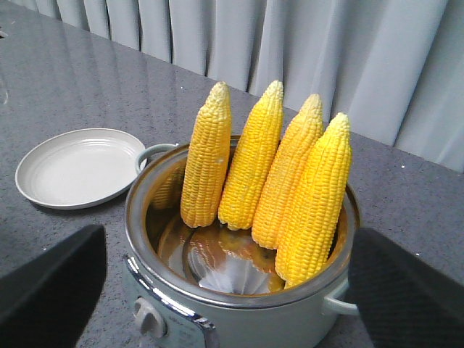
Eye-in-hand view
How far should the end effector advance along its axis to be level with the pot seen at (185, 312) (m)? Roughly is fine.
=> About 0.13 m.
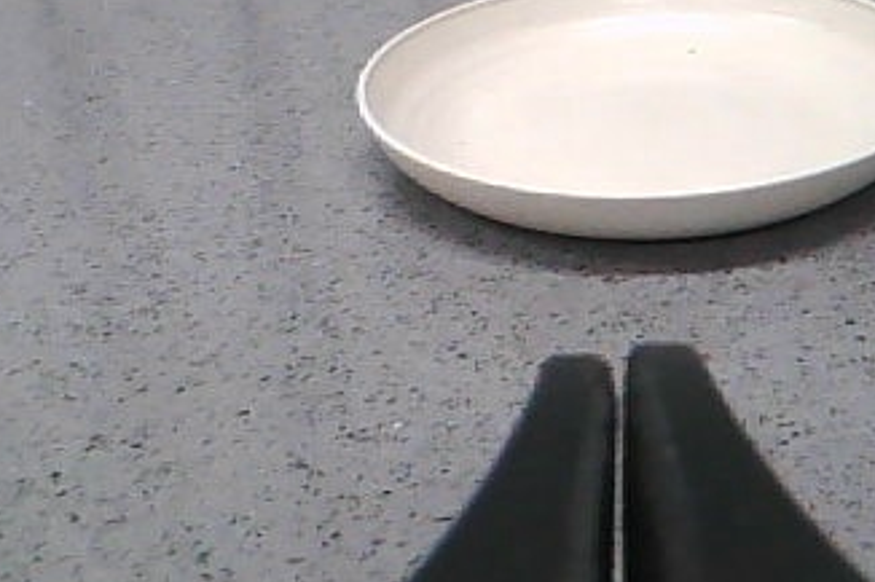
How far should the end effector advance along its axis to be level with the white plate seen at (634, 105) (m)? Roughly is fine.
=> About 0.34 m.
